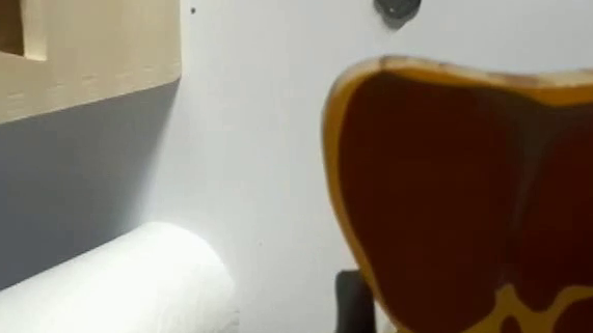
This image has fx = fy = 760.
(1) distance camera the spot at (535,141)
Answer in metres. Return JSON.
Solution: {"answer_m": 0.127}
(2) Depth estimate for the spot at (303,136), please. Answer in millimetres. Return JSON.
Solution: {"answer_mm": 346}
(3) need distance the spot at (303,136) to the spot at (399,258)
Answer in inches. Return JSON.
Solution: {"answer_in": 8.4}
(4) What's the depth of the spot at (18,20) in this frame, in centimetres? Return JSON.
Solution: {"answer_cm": 29.0}
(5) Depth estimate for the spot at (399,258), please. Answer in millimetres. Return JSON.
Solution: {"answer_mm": 135}
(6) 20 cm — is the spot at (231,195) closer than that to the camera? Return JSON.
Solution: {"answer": false}
